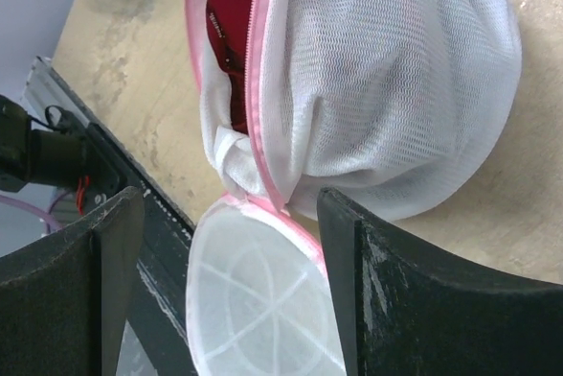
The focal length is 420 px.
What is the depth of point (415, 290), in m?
0.071
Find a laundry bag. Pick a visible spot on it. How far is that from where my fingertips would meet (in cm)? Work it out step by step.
Where the fingertips would meet: at (230, 195), depth ≈ 15.0 cm
Laundry bag: at (354, 35), depth ≈ 14.9 cm
Forward = object depth − fingertip depth = 14.9 − 15.0 = -0.1 cm
Right of the fingertips ≈ 4.5 cm
Down from the fingertips ≈ -5.7 cm
Straight-line distance = √(forward² + right² + down²) = √((-0.1)² + 4.5² + (-5.7)²) = 7.3 cm
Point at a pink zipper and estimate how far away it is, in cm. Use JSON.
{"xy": [253, 95], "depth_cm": 16.6}
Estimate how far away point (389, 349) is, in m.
0.083
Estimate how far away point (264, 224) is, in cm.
26.9
